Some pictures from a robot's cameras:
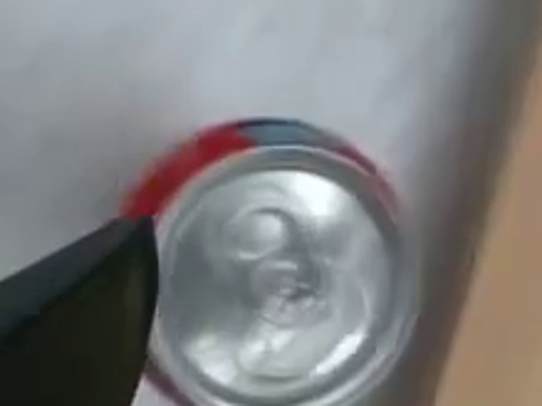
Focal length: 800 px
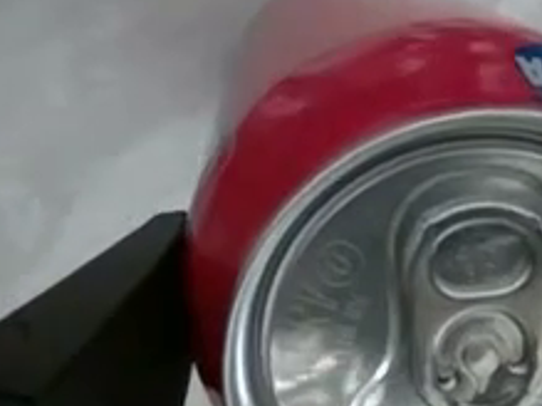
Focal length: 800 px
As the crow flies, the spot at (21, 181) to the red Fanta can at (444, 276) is 14.1 cm.
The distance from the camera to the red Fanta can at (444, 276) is 8.8 cm.
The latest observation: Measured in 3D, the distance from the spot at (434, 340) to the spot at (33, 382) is 4.3 cm.
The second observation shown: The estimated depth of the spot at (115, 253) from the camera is 9.3 cm.
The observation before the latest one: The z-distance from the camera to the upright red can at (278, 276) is 16.1 cm.
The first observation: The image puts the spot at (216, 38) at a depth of 27.6 cm.
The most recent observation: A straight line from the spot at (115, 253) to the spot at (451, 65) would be 4.3 cm long.
